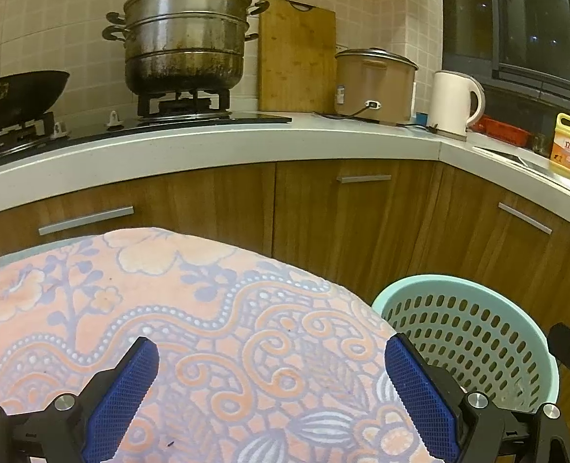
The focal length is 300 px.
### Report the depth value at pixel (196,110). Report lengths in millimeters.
It's 623 millimetres away.

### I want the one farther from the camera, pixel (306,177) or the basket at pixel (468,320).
The farther one is pixel (306,177).

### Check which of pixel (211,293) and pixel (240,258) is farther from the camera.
Farther: pixel (240,258)

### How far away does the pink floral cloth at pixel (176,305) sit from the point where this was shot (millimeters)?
Close to 227 millimetres.

